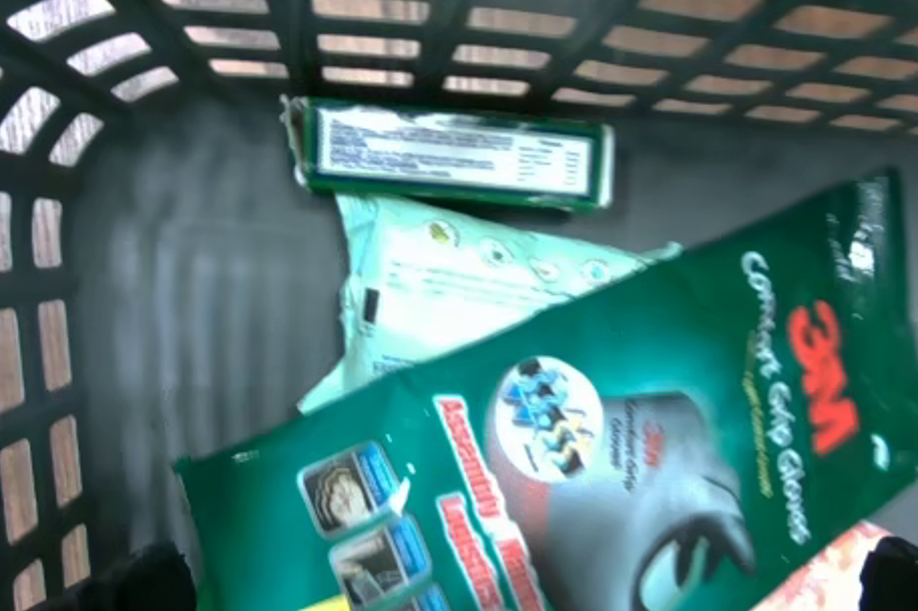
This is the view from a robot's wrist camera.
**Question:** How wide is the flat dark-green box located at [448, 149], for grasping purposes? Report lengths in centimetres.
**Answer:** 2.5

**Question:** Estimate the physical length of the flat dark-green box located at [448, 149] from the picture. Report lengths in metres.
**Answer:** 0.098

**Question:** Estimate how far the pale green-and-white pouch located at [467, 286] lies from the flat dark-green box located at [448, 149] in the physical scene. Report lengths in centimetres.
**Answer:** 4.2

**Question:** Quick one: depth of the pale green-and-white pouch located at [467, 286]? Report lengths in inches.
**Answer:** 8.2

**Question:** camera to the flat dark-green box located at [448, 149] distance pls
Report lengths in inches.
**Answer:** 7.7

